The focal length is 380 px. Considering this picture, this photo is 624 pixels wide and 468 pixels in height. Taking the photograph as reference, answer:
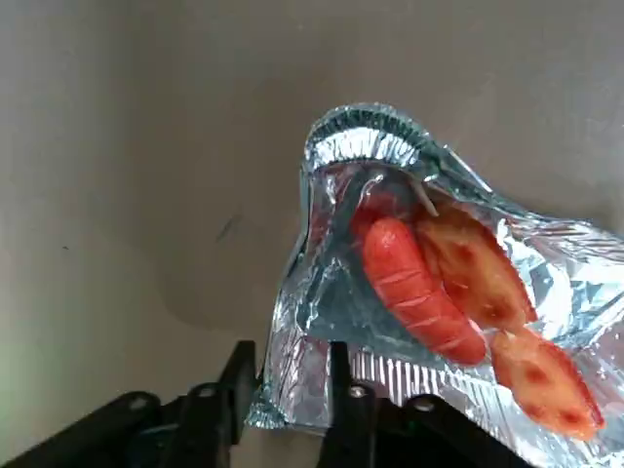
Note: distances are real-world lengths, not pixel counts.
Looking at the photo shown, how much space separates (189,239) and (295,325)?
2.79 inches

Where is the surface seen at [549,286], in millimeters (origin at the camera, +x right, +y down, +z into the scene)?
(116, 23, 185)

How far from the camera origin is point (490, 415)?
202 mm

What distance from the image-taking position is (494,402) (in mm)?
203

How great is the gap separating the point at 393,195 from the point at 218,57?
0.304ft

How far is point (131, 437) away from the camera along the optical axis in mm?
96

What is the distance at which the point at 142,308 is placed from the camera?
214 millimetres

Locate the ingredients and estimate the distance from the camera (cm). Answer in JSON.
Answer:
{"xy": [439, 292], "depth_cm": 18.1}

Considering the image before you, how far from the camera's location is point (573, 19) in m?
0.15

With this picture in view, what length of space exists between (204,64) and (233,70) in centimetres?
1.2

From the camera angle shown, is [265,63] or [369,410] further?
[265,63]

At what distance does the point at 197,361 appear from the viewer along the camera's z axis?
0.765 ft

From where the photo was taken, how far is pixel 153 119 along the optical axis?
16.7 centimetres

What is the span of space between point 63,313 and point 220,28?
0.18m

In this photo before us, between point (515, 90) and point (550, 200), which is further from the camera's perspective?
point (550, 200)

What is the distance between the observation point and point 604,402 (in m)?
0.20

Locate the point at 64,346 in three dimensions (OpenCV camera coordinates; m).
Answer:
(-0.150, 0.065, 0.227)

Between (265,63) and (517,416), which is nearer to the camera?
(265,63)

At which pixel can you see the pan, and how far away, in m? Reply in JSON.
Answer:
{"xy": [336, 283], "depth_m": 0.183}
